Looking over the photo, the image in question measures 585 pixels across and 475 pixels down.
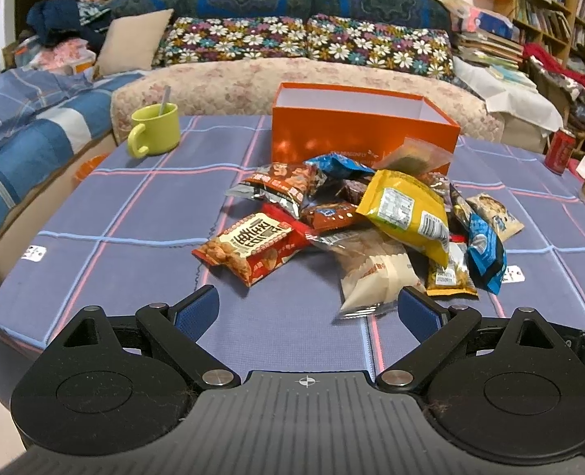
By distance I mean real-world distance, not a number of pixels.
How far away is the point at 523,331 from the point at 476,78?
4.717ft

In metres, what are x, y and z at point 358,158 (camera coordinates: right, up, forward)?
(0.097, 0.117, 0.434)

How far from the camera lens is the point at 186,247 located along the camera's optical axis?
330 millimetres

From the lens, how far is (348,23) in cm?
124.4

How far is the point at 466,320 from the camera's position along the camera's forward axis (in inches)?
3.30

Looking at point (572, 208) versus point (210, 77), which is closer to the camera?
point (572, 208)

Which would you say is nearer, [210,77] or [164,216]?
[164,216]

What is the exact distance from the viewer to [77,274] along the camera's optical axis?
0.287 metres

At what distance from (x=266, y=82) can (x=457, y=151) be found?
67.0 centimetres

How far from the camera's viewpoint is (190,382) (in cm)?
6.5

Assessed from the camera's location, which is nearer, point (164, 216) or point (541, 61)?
point (164, 216)

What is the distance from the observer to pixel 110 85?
968 mm

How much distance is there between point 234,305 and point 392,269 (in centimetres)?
14.6

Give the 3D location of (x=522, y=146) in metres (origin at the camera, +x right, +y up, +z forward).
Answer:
(0.987, 0.379, 0.992)

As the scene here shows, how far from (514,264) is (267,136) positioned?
0.469 meters

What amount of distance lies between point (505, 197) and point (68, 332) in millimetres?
574

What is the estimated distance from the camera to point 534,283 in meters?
0.288

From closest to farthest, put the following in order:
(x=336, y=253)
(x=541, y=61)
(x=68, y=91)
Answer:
(x=336, y=253), (x=68, y=91), (x=541, y=61)

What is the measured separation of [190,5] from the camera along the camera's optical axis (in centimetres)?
121.9

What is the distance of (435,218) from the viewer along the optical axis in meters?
0.272

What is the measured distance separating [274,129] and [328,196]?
0.122m

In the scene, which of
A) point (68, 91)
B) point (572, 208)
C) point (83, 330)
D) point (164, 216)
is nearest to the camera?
point (83, 330)

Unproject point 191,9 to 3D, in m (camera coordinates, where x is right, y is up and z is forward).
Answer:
(-0.568, 1.201, 1.223)
